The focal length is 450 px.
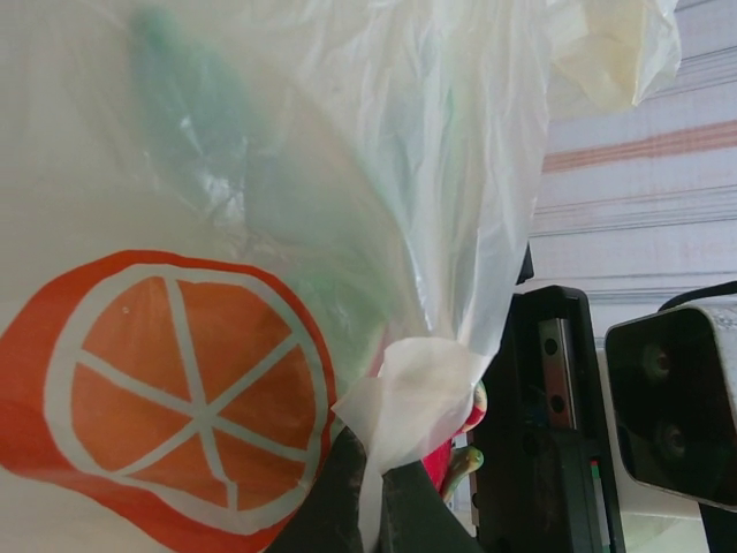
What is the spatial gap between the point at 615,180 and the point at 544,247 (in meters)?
0.147

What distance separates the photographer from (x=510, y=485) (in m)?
0.157

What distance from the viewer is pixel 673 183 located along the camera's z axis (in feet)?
2.154

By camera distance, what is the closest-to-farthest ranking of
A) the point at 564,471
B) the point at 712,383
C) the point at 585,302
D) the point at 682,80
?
1. the point at 712,383
2. the point at 564,471
3. the point at 585,302
4. the point at 682,80

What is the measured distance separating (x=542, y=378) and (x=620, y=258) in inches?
24.86

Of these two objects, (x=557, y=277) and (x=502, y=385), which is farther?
(x=557, y=277)

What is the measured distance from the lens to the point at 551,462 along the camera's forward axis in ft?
0.470

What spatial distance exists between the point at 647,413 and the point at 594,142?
71.0cm

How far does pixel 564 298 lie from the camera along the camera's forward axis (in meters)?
0.163

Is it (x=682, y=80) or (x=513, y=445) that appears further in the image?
(x=682, y=80)

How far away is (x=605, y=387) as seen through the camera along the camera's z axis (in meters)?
0.153

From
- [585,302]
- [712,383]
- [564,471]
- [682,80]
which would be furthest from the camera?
[682,80]

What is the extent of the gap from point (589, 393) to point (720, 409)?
61mm

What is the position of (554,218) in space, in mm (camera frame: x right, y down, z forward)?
(316, -92, 741)

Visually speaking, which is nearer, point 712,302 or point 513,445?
point 712,302

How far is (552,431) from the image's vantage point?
14.7cm

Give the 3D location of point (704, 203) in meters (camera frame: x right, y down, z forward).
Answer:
(0.490, -0.101, 0.638)

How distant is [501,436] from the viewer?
164mm

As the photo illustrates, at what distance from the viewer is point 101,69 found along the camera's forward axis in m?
0.130

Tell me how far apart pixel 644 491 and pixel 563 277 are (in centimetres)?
64.8

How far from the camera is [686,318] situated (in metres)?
0.103

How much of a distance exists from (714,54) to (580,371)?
720 millimetres

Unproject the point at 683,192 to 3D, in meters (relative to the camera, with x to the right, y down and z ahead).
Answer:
(0.468, -0.118, 0.650)
